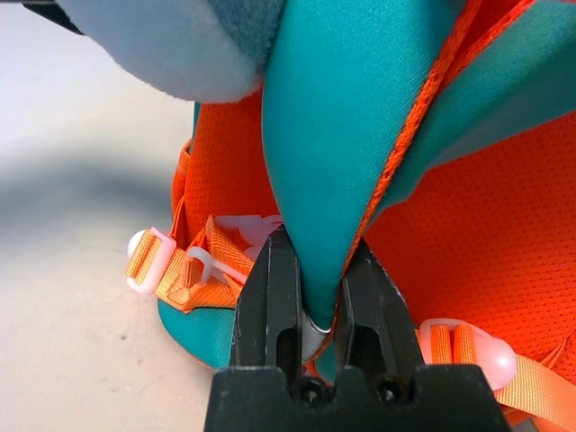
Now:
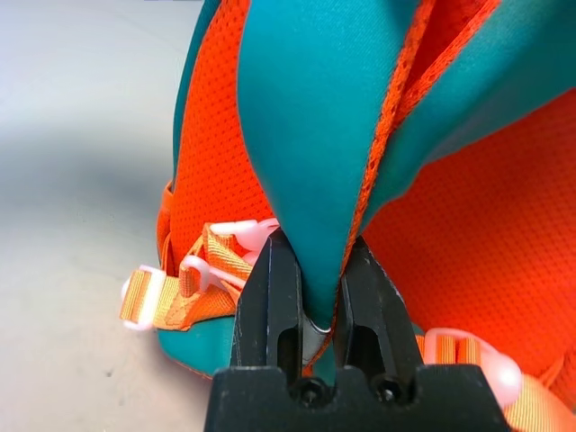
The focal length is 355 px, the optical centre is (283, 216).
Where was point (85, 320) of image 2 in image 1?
[92, 292]
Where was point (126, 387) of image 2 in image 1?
[141, 348]
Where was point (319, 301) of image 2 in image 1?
on the gripper
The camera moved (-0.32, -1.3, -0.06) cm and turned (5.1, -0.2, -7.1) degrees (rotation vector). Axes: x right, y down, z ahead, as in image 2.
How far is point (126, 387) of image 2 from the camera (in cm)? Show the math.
Same point in image 1: (141, 348)
Lens distortion: small
Corrected for the turn = (141, 348) rotated by (-5.1, 0.2, 7.1) degrees = (120, 365)
Disparity in y = 365 - 387 = -22 px
Pixels from centre = 365 - 216 = 149 px
Depth = (focal length · move down - pixels from centre · move ahead) / disparity = (355 · (-1.3) - 149 · (-0.06)) / (-22) = (-461.5 - (-8.94)) / (-22) = -452.56 / (-22) = 20.6 cm
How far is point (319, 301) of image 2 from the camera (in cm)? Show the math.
Same point in image 1: it moves with the camera, so can't triangulate
Depth by eye ≈ 10.5 cm
